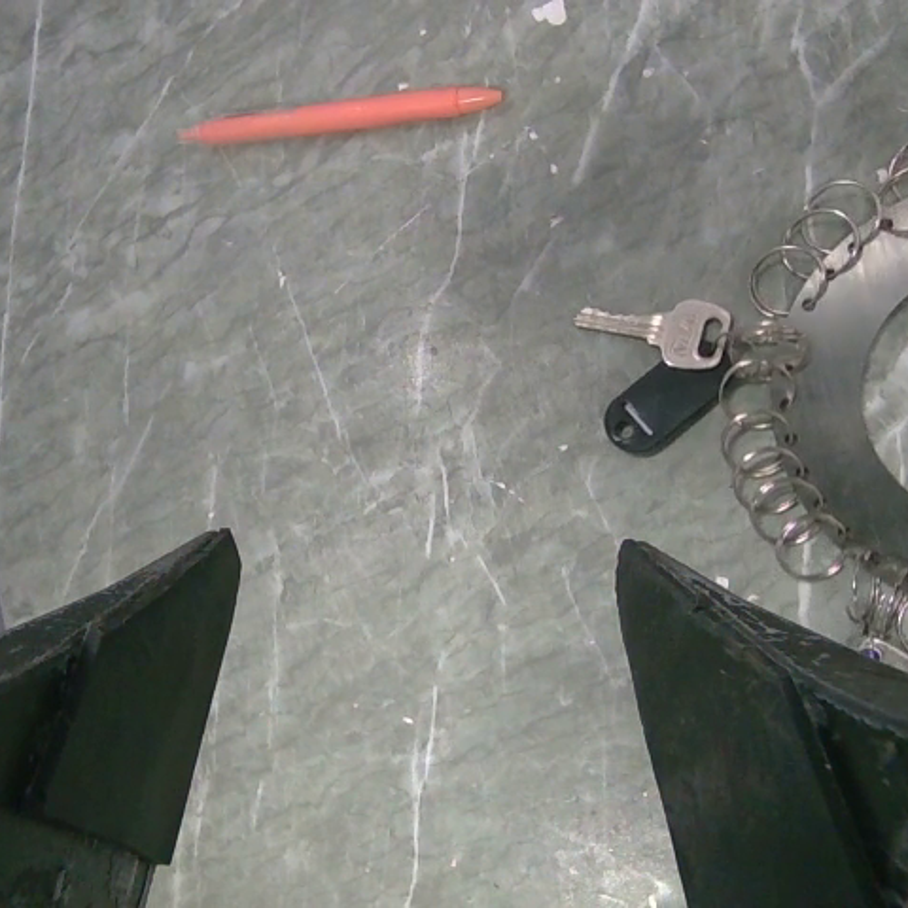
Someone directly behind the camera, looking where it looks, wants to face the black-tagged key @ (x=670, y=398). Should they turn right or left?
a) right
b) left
a) right
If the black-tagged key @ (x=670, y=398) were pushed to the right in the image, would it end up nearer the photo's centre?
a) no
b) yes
a) no
